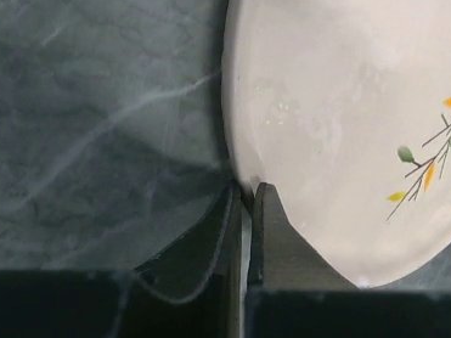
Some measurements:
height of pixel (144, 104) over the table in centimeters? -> 0.0
